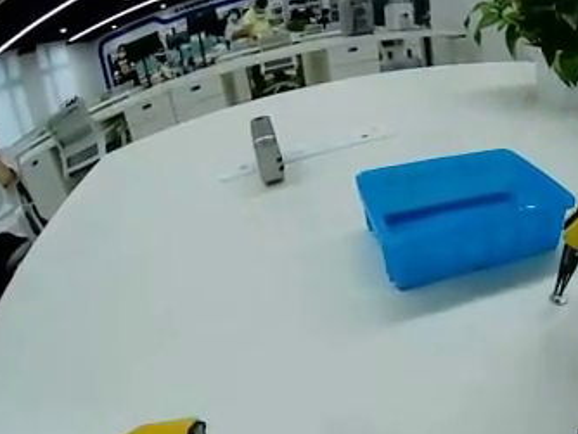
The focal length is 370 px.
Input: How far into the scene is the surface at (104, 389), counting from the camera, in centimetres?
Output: 25.9 centimetres
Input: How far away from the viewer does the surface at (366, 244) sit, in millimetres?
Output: 329 millimetres
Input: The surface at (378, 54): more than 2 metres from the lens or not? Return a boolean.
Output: True
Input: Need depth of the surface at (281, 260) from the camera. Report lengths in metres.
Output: 0.343 metres
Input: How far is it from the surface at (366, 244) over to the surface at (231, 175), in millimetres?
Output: 296 millimetres
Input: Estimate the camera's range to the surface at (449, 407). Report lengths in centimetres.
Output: 17.5 centimetres
